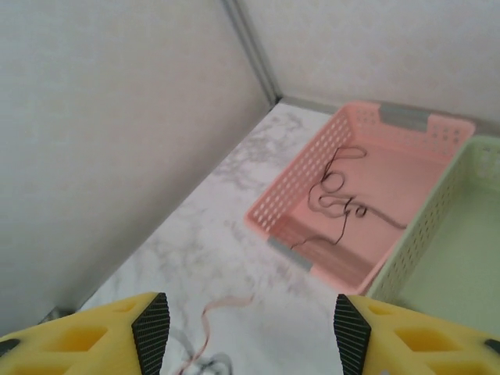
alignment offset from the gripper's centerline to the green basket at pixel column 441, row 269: 24.3 cm right, then 19.1 cm down.
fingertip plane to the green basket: 24.1 cm.
